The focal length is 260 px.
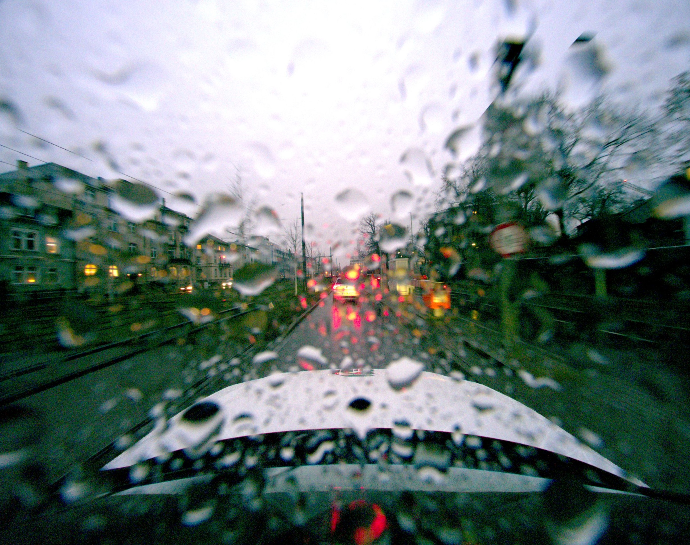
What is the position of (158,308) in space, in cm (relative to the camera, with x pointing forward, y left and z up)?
(598, 443, -85)

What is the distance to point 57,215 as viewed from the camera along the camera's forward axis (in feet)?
110

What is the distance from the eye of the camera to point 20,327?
10.1 m

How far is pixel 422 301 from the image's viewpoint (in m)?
8.66

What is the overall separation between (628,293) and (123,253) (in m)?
59.3

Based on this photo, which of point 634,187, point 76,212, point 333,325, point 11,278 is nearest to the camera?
point 333,325

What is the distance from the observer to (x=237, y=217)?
926 centimetres

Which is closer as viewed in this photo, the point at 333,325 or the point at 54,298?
the point at 333,325

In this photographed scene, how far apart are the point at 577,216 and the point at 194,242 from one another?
92.6 meters

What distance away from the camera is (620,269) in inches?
428

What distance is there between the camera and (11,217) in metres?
27.9

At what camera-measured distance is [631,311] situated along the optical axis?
8.48 m

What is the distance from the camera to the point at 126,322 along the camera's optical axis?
10312 mm

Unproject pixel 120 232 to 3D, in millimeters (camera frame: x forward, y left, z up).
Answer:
(42934, 38209, 6300)

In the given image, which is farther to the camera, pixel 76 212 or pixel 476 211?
pixel 76 212

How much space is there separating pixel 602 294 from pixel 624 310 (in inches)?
56.7

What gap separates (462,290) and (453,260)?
1.73 ft

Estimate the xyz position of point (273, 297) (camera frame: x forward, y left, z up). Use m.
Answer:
(19.54, 5.78, -2.00)

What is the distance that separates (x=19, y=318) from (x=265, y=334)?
15764 millimetres

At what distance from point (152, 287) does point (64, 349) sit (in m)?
49.7

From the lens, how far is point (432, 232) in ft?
14.4

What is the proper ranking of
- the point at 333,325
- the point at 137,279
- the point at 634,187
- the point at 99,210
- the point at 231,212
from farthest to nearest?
1. the point at 137,279
2. the point at 99,210
3. the point at 634,187
4. the point at 333,325
5. the point at 231,212
